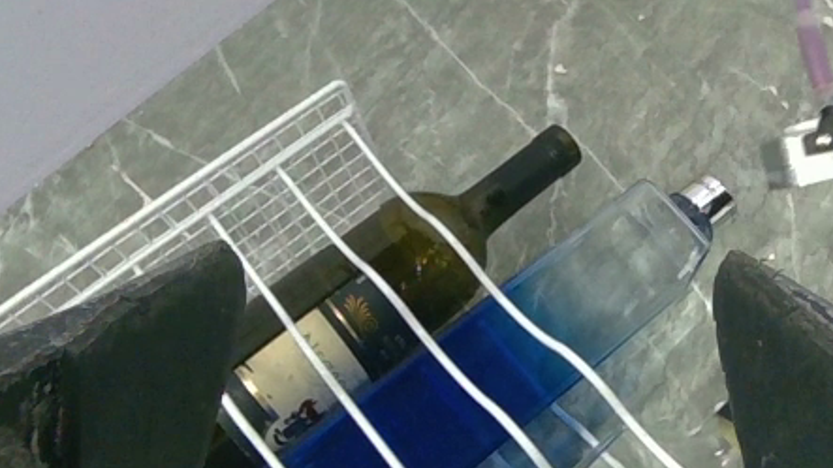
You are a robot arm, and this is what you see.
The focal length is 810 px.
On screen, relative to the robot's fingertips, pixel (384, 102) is higher.
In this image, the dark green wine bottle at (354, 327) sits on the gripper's left.
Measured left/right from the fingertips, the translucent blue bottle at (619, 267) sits 2.4 in right.
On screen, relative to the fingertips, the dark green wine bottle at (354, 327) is lower.
